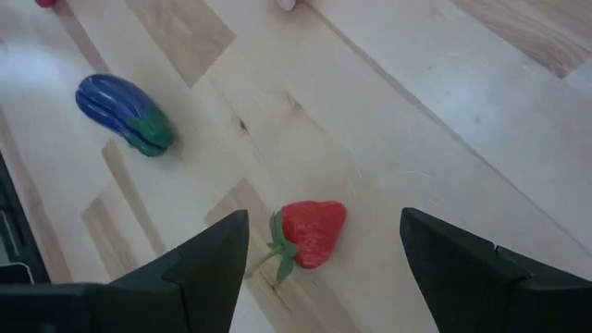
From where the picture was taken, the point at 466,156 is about 0.13 metres away.
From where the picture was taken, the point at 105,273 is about 0.21 metres away.
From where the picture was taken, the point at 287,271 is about 0.16 metres away.
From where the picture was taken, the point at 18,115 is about 0.27 metres away.
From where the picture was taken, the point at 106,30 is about 0.24 metres away.
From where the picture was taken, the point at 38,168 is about 0.25 metres away.
